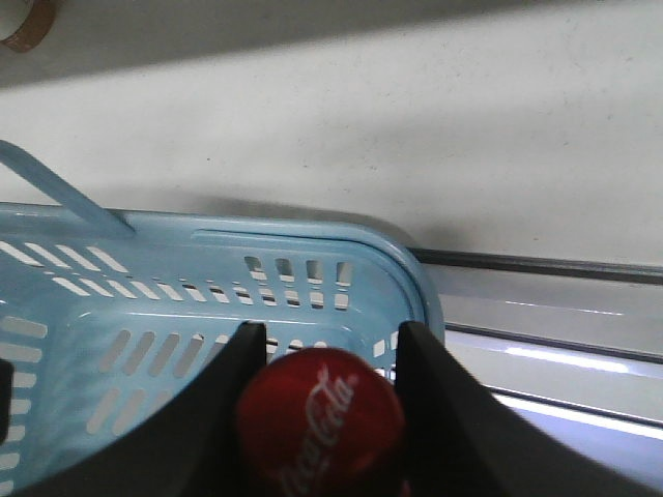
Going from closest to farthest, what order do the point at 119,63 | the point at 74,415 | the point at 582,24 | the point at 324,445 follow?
the point at 324,445 < the point at 582,24 < the point at 74,415 < the point at 119,63

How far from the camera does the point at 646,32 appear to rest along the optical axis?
0.832 feet

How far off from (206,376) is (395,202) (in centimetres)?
20.8

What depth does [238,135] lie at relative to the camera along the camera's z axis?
0.365 m

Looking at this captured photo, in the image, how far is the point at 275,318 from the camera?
0.320 metres

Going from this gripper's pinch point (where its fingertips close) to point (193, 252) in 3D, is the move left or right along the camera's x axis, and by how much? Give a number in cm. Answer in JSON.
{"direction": "left", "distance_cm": 7.1}

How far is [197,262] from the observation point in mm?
273

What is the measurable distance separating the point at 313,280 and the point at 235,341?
5.99 inches

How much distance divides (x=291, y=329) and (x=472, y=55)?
0.640 feet

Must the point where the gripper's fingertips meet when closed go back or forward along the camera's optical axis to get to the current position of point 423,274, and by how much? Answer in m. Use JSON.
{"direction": "forward", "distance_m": 0.106}

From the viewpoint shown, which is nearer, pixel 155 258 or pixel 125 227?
pixel 125 227

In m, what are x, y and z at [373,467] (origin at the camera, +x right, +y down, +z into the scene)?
(0.007, 0.037, 0.081)

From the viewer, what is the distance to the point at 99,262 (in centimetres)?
30.1

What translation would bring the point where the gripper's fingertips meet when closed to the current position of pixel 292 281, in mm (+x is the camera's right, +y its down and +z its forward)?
(-20, -5, 144)

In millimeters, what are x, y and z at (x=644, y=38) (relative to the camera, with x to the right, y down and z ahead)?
(154, -96, 253)

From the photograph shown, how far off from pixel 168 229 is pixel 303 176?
4.17 inches

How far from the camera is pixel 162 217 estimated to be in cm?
23.9

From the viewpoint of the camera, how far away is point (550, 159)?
9.99 inches

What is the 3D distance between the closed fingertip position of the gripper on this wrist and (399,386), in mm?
17

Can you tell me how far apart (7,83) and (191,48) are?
26.9 centimetres

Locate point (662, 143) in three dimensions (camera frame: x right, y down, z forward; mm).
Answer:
(149, -41, 233)

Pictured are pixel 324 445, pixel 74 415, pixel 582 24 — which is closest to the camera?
pixel 324 445

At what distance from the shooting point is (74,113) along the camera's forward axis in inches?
18.68

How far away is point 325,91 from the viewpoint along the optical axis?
0.340 meters

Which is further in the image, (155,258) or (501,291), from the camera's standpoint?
(155,258)

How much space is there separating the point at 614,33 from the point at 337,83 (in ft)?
0.523

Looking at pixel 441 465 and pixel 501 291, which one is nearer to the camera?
pixel 441 465
